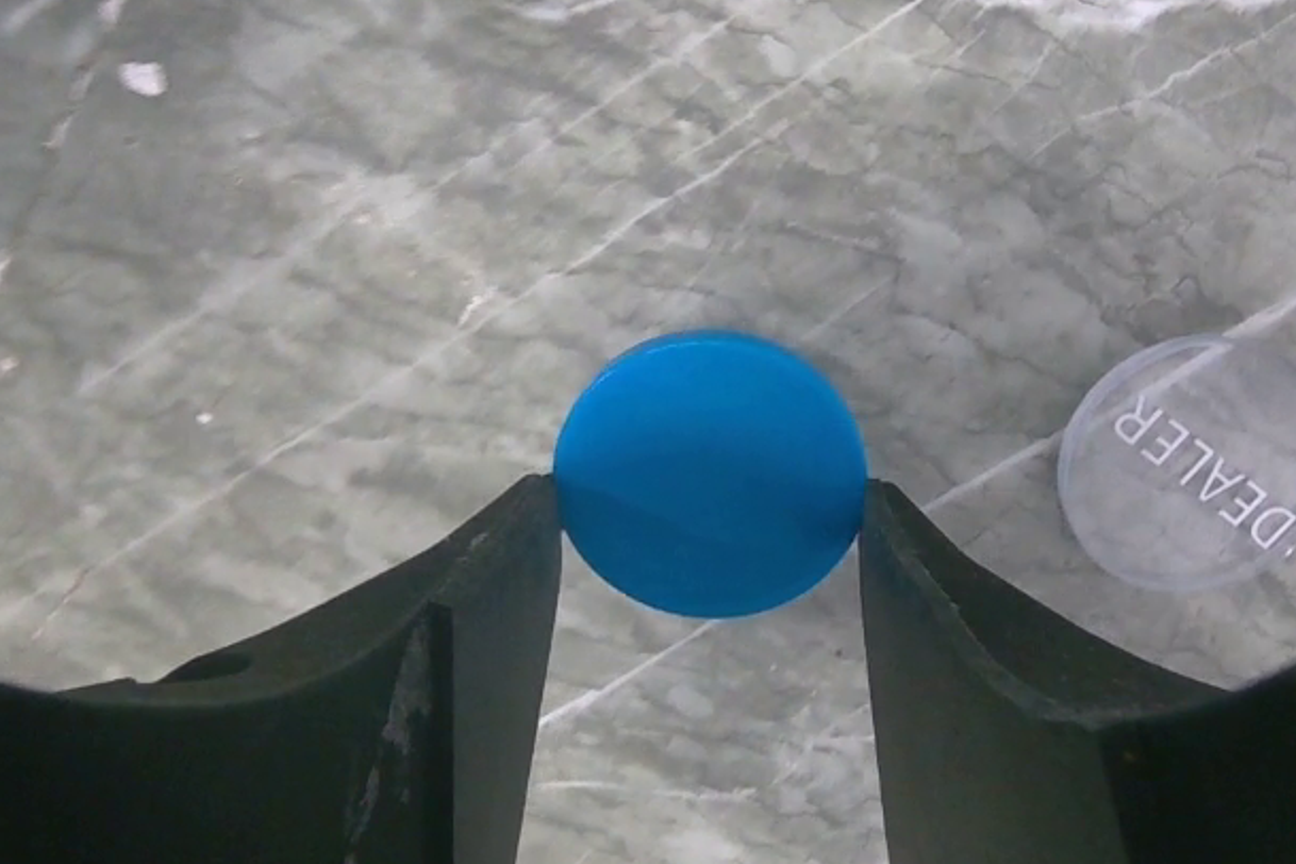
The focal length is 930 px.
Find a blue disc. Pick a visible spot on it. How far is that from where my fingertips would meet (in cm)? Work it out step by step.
Where the fingertips would meet: at (708, 501), depth ≈ 14.9 cm
Blue disc: at (711, 454), depth ≈ 14.1 cm
Ahead = object depth - fingertip depth = 14.1 - 14.9 = -0.8 cm
Right of the fingertips ≈ 0.1 cm
Down from the fingertips ≈ -0.8 cm
Total distance = sqrt(ahead^2 + right^2 + down^2) = sqrt((-0.8)^2 + 0.1^2 + (-0.8)^2) = 1.1 cm
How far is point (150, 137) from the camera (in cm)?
15.7
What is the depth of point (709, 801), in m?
0.199
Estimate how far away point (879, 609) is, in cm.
11.3
